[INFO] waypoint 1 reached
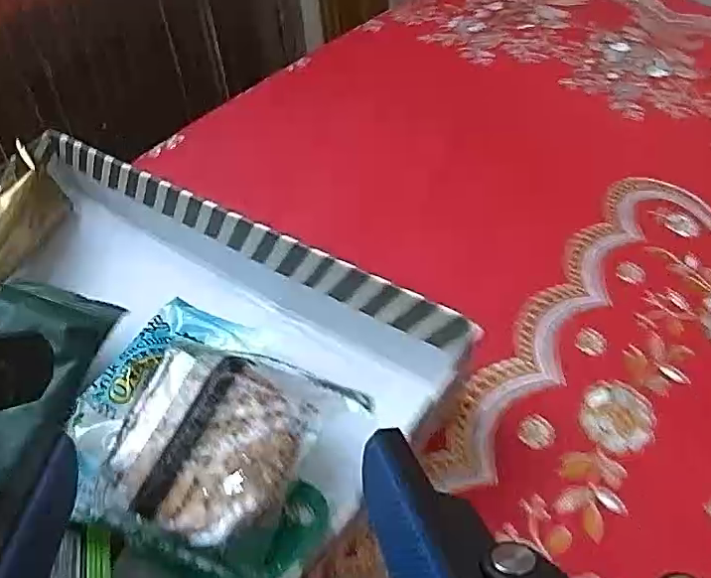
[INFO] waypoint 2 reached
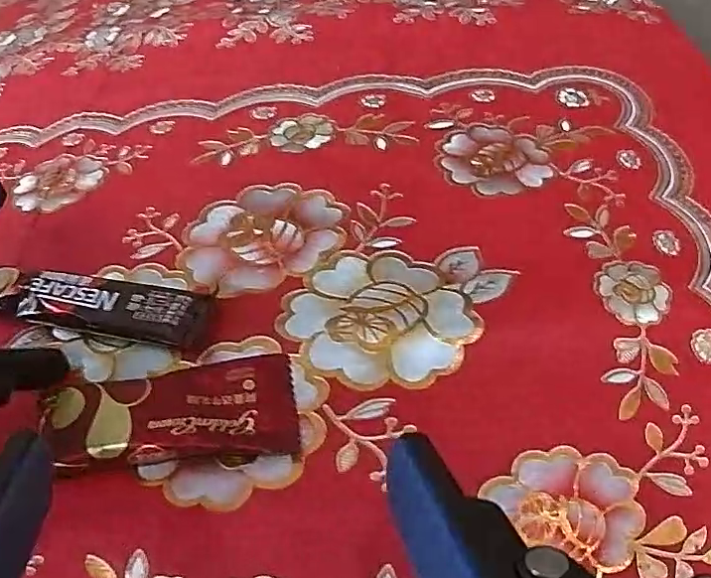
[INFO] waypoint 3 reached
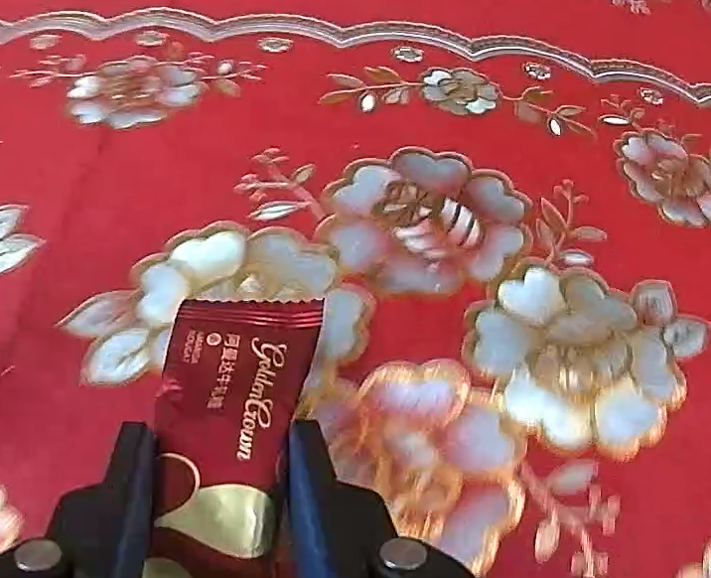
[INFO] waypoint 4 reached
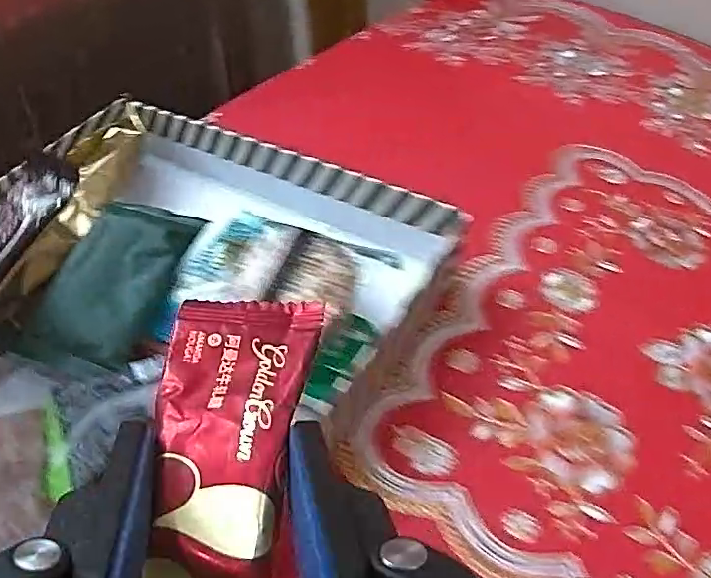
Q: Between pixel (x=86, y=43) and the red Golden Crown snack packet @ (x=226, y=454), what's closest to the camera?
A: The red Golden Crown snack packet @ (x=226, y=454), by the look of it.
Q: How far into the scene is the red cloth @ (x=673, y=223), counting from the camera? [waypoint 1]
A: Estimated at 25.7 cm.
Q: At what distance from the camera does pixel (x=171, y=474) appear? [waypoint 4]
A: Close to 11.3 cm.
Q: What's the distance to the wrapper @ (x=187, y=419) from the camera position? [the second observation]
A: I'd say 16.8 cm.
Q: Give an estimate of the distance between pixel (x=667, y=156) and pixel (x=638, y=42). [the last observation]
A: I'd say 21.1 cm.
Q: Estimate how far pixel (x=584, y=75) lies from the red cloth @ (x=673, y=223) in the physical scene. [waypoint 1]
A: Just about 13.5 cm.
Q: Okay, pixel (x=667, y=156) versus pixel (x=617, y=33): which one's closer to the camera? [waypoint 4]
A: Pixel (x=667, y=156), by the look of it.
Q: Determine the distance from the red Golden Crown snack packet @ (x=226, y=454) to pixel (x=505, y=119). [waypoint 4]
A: Looks like 34.0 cm.
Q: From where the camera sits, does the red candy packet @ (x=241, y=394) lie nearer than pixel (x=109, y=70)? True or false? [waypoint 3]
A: True.
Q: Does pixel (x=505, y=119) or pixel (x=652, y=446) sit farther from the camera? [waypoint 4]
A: Pixel (x=505, y=119), by depth.
